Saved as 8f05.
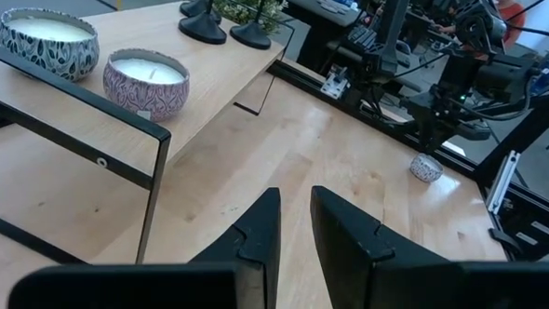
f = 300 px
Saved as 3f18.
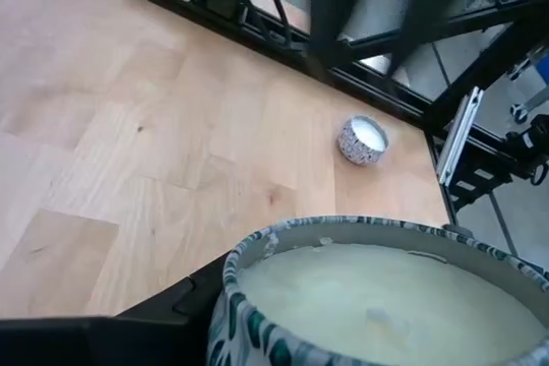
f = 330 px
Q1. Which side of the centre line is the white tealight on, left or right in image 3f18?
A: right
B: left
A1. A

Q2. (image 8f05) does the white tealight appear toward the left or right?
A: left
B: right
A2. A

